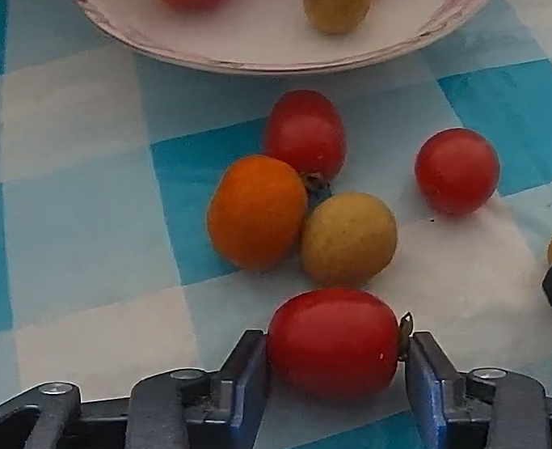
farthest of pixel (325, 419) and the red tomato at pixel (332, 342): pixel (325, 419)
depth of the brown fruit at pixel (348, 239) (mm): 171
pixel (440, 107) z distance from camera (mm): 220
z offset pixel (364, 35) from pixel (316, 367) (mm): 86
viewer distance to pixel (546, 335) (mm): 174
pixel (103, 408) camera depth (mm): 104
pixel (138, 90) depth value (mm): 226
